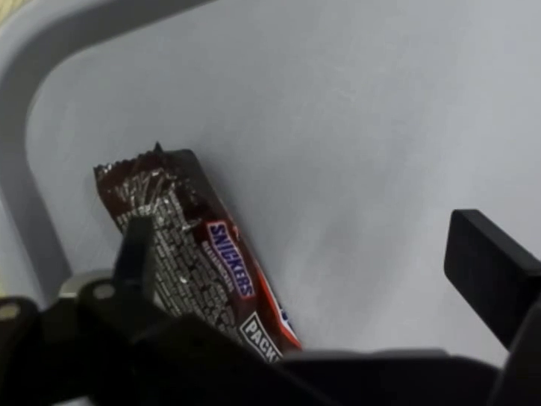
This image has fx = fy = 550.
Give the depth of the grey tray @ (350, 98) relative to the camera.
approximately 21 cm
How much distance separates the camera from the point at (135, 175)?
approximately 18 cm
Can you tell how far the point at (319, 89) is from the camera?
approximately 21 cm
